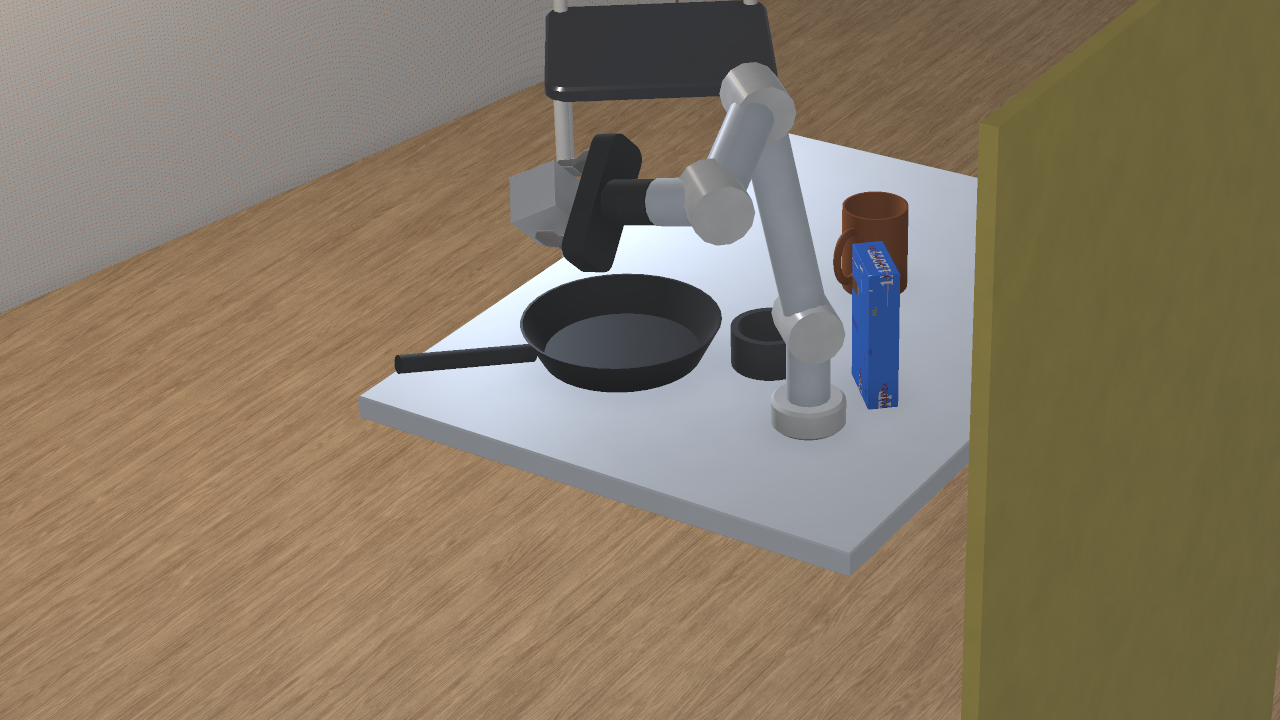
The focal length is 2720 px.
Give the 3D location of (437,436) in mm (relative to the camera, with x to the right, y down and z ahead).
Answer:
(-233, 88, 3130)

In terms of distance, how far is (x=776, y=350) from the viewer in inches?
124.34

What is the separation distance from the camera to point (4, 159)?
5.246m

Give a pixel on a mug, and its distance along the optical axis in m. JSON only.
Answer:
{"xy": [872, 226], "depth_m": 3.300}

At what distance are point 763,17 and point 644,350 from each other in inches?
87.95

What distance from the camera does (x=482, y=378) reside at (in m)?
3.205

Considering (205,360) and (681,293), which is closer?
(681,293)

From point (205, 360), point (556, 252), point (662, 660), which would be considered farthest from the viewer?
point (556, 252)

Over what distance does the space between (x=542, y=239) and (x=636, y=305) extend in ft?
1.571

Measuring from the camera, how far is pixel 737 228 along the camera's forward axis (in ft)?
8.995

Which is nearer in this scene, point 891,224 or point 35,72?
point 891,224

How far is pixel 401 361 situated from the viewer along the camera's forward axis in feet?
10.161

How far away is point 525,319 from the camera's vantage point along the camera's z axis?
324.1cm

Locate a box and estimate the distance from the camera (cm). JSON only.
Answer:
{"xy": [875, 324], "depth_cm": 305.8}

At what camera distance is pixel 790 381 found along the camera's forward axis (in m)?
3.048

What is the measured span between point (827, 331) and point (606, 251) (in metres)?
0.302

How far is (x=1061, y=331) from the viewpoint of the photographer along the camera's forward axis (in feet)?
9.060

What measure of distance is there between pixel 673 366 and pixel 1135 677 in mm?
667

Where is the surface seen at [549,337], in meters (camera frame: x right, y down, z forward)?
(-0.109, -0.027, 3.276)
